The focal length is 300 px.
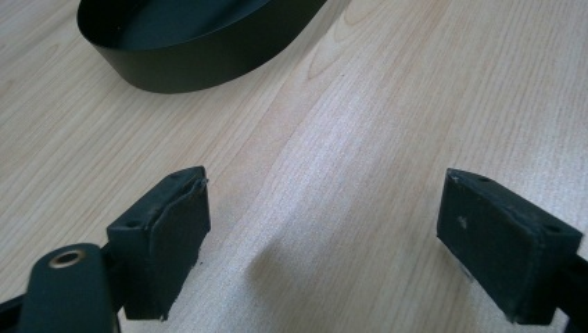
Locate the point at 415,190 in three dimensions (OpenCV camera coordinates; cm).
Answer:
(4.7, 0.9, 11.7)

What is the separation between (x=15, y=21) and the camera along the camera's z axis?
284 mm

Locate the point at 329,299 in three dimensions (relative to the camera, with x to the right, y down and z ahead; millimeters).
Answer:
(12, 46, 104)

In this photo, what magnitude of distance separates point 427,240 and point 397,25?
120 mm

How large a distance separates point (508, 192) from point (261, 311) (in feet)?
0.281

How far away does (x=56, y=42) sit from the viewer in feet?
0.803

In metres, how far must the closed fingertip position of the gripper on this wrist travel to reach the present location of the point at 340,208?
0.014

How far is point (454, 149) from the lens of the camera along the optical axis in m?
0.122

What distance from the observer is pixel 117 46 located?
211 mm

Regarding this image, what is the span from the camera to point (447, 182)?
8.5 centimetres

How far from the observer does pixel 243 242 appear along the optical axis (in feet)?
0.400

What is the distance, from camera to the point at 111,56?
0.539 ft

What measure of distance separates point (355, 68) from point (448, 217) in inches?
3.81

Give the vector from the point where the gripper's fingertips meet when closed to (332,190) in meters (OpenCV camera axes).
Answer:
(0.006, 0.002, 0.011)

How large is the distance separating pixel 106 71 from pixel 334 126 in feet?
0.558

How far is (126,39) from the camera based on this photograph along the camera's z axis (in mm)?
216

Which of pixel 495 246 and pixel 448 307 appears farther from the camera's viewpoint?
pixel 448 307

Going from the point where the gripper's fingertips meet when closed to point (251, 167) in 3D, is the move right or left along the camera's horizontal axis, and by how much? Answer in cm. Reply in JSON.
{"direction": "left", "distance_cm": 2.9}

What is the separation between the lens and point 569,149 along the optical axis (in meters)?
0.112

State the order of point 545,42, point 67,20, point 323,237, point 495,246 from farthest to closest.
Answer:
point 67,20 > point 545,42 > point 323,237 > point 495,246

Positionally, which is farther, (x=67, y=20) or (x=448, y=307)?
(x=67, y=20)

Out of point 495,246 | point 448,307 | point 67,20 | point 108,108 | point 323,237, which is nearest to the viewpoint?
point 495,246

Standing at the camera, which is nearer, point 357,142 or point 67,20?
point 357,142

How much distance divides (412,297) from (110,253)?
9.0 cm

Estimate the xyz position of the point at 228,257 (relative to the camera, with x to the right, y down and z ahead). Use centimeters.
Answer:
(-2.6, 3.6, 12.0)

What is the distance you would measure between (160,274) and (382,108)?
113mm

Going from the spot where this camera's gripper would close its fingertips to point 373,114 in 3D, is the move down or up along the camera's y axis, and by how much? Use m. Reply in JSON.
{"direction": "up", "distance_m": 0.032}
